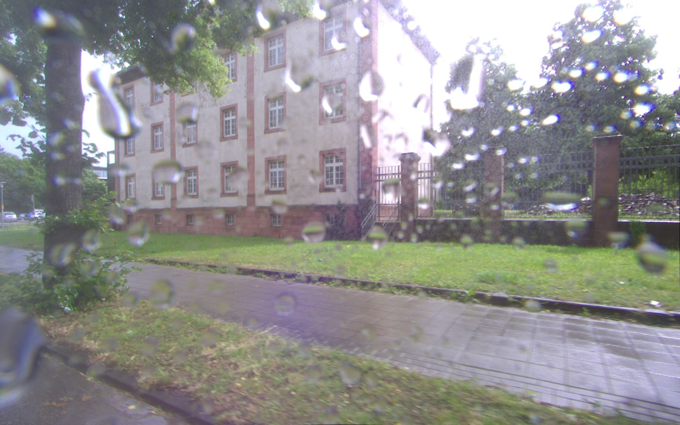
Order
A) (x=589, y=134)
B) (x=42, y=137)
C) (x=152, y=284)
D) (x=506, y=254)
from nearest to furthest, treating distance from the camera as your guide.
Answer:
(x=42, y=137) → (x=152, y=284) → (x=506, y=254) → (x=589, y=134)

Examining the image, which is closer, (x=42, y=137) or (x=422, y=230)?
(x=42, y=137)

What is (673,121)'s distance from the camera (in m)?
22.3

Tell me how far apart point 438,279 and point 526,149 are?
26.0 m

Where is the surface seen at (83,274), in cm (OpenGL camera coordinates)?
(-396, -83, -537)

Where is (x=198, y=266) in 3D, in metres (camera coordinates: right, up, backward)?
(-3.59, -1.17, -8.81)

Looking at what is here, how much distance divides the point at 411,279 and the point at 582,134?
23.1 m

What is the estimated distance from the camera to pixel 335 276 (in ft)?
22.5

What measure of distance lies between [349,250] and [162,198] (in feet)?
64.8

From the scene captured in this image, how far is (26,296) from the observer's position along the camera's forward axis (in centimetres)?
532

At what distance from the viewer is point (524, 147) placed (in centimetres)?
2837

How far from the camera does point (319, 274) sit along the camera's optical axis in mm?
7242

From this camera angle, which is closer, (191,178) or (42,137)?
(42,137)

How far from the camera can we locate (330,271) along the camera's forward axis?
7.48 meters

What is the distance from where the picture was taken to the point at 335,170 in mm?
17543

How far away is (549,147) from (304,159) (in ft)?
61.9

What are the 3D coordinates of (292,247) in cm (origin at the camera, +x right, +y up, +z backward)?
(-168, -96, -1225)

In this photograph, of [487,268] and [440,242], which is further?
[440,242]

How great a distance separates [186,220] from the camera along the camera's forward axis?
23.6 meters

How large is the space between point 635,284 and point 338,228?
1264 centimetres

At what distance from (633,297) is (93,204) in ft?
26.7

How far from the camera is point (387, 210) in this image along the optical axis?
693 inches

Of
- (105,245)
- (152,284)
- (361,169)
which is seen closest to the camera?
(152,284)
